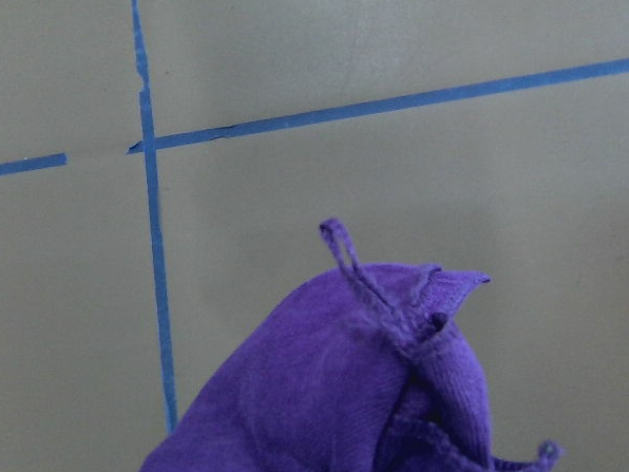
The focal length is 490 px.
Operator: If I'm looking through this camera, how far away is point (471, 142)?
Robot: About 0.369 metres from the camera.
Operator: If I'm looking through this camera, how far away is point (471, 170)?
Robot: About 0.367 metres from the camera.
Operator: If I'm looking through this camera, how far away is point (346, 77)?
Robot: About 0.383 metres from the camera.
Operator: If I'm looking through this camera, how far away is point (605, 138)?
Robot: About 0.359 metres from the camera.
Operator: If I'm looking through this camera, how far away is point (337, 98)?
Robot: About 0.382 metres from the camera.
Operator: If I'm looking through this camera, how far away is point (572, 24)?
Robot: About 0.368 metres from the camera.
